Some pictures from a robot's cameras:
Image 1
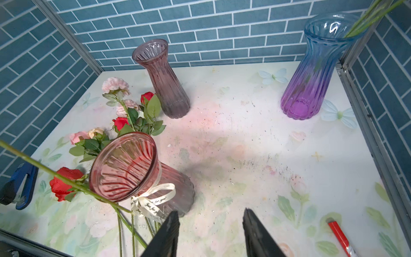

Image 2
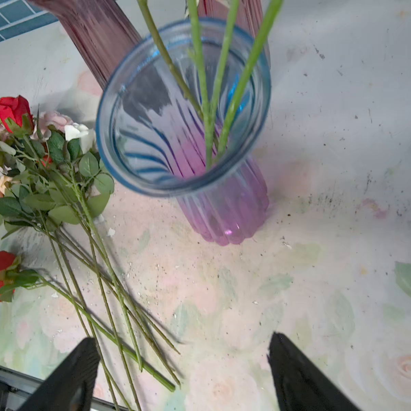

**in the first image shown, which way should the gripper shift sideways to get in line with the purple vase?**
Right

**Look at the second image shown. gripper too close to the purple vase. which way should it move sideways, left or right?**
Right

